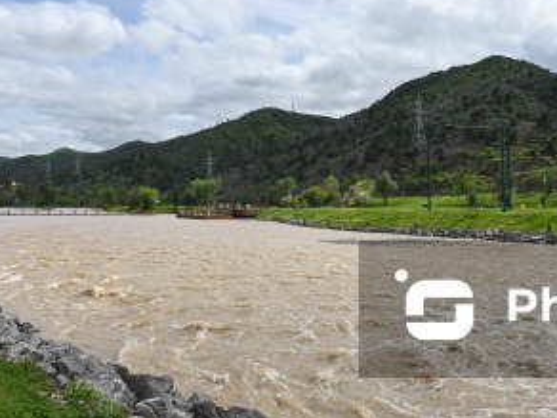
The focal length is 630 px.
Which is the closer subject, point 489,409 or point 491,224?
point 489,409

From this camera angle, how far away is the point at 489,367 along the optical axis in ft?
53.2

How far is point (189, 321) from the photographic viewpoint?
21926 millimetres

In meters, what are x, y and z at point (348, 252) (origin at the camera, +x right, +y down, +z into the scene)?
(5.52, 3.45, 49.73)

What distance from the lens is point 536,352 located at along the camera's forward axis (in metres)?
17.7

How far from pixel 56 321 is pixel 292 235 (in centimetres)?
5160

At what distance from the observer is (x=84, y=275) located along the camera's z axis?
1338 inches

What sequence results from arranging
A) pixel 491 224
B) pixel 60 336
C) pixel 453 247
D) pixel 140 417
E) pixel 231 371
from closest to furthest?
pixel 140 417 → pixel 231 371 → pixel 60 336 → pixel 453 247 → pixel 491 224

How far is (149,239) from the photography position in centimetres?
6601

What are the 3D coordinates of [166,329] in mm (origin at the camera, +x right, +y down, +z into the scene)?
(-3556, 3859, 20912)

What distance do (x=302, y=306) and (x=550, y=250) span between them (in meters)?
30.4

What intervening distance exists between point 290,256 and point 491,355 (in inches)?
1147

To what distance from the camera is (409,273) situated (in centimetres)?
3559

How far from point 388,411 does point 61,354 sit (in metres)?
7.38

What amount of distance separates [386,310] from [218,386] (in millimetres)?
10951

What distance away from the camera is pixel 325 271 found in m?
36.3

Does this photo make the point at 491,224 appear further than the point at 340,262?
Yes

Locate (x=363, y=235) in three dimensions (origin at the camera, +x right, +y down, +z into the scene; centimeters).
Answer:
(982, 308, 7258)

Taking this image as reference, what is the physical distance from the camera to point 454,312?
24.0 metres

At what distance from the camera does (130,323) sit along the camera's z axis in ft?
71.4

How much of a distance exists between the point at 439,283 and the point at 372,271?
5373 mm

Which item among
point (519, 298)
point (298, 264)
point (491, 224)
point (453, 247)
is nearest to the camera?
point (519, 298)

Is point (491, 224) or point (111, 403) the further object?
point (491, 224)
